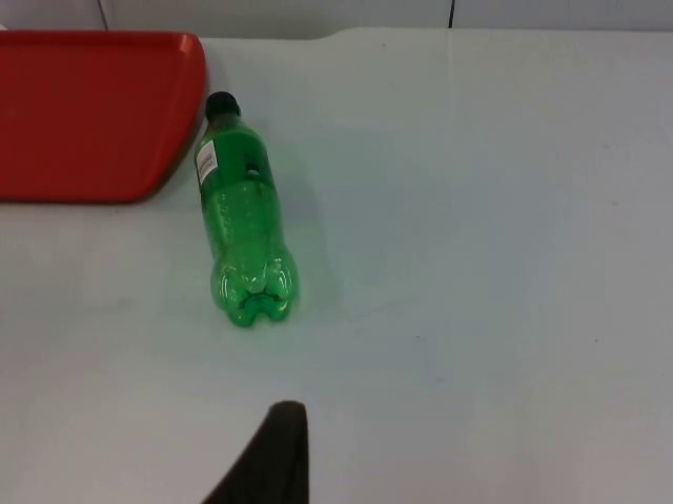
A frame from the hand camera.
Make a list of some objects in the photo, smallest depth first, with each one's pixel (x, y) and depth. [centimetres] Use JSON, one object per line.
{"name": "green plastic bottle", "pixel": [253, 273], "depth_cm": 44.9}
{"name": "red plastic tray", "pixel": [85, 117], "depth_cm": 63.1}

